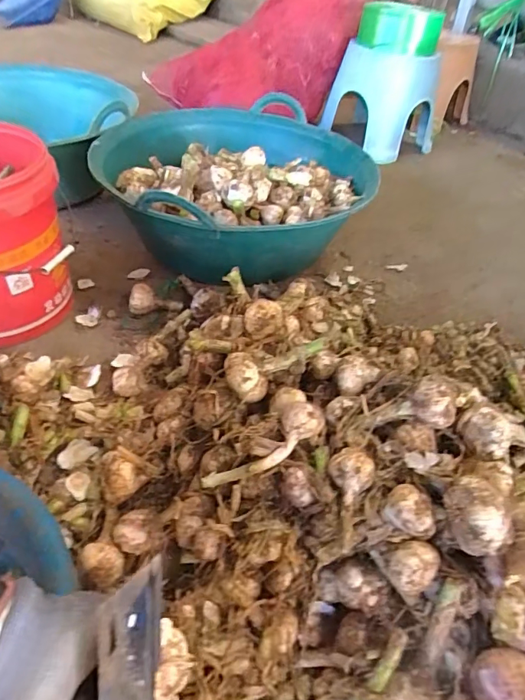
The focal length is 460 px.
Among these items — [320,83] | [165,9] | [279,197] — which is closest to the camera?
[279,197]

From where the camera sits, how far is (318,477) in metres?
0.45

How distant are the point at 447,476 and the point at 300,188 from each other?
632 mm

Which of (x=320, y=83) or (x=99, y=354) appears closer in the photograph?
(x=99, y=354)

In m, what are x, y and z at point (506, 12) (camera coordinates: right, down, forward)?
(0.941, -1.301, 1.759)

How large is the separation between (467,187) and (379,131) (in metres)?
0.33

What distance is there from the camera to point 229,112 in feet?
3.65

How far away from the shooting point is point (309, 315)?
784mm

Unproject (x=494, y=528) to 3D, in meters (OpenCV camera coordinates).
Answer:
(0.189, 0.145, 0.370)

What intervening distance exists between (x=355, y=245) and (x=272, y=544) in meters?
0.77

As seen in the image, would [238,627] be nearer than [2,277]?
Yes

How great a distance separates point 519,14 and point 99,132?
1709mm

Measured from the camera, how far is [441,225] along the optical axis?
1.18m

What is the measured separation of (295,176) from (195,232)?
11.50 inches

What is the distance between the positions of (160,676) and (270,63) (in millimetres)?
1570

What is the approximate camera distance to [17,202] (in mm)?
603

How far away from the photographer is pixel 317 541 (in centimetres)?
43.1

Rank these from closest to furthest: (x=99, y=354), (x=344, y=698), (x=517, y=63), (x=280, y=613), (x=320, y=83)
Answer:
(x=344, y=698) < (x=280, y=613) < (x=99, y=354) < (x=320, y=83) < (x=517, y=63)

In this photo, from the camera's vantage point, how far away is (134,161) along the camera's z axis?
3.075ft

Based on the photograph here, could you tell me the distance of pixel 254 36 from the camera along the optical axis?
1.37 meters

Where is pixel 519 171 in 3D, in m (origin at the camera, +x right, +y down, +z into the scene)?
(0.874, -0.608, 1.551)

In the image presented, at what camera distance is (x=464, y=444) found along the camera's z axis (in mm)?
470

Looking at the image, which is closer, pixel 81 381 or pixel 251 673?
pixel 251 673
